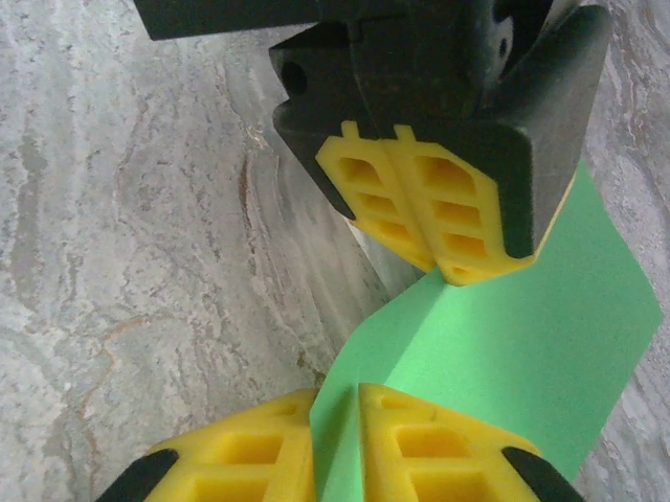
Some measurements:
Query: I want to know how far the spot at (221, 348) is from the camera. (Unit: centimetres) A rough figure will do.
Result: 11 cm
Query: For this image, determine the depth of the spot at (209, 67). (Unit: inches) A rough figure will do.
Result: 6 in
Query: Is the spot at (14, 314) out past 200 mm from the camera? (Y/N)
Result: N
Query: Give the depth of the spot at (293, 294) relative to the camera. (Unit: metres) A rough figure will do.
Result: 0.13 m
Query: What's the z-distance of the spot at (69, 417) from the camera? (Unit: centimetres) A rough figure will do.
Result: 9 cm
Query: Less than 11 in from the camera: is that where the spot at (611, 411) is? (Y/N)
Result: Y
